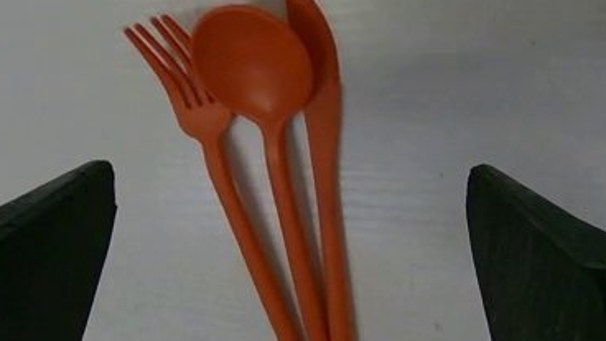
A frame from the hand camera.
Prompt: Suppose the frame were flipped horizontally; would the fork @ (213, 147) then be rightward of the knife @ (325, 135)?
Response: yes

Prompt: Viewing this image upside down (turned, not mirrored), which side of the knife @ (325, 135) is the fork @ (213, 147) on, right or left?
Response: right

